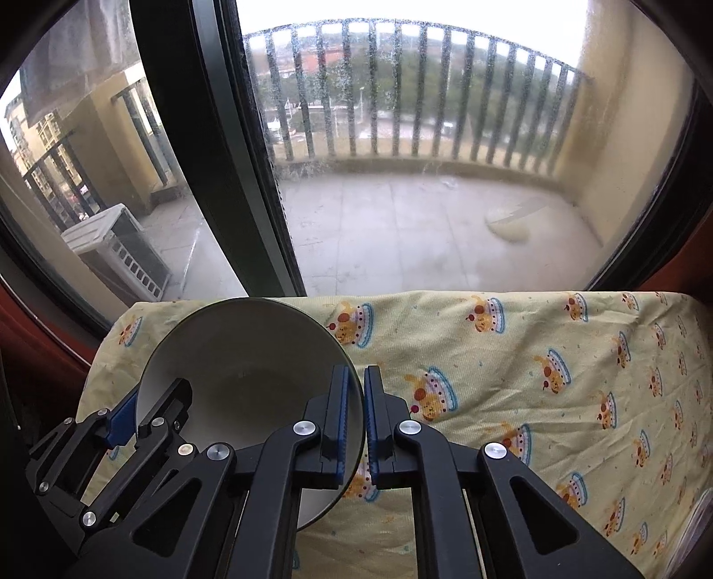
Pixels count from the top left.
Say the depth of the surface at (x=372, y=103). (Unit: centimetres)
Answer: Approx. 25.2 cm.
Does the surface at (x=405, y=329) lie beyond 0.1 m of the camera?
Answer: Yes.
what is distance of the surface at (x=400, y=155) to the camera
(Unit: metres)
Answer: Approx. 0.314 m.
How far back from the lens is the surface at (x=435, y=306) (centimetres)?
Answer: Approx. 22.5 cm.
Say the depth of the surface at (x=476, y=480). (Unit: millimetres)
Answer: Approx. 63 mm.
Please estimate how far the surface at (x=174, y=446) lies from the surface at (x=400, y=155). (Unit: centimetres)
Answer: Approx. 36.6 cm.
